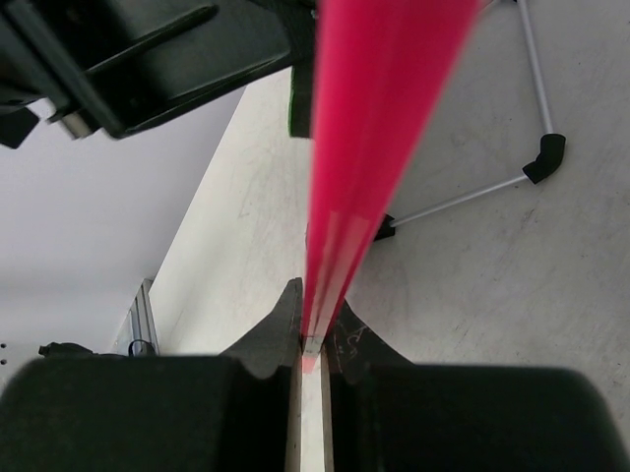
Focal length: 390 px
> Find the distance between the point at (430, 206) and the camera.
About 0.247 m
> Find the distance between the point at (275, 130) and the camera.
About 0.502 m
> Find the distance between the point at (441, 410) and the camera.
About 0.032 m
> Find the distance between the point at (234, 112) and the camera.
About 0.688 m
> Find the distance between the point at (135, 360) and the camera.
About 0.035 m
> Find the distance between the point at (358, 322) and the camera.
About 0.103 m
